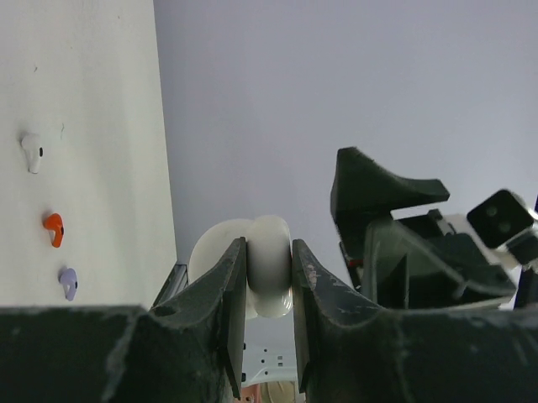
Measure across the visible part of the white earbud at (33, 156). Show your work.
Real size ≈ 3.2 cm
Edges: (29, 134), (37, 172)
Apparent size = √((37 - 29)² + (172 - 134)²) = 39 px
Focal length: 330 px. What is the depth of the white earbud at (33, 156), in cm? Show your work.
Depth = focal length · real size / apparent size = 330 · 3.2 / 39 = 27.1 cm
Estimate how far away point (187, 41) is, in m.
0.70
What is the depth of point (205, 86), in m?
0.72
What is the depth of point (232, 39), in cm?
70.0
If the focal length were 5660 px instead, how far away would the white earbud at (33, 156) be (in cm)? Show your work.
Depth = focal length · real size / apparent size = 5660 · 3.2 / 39 = 464.4 cm
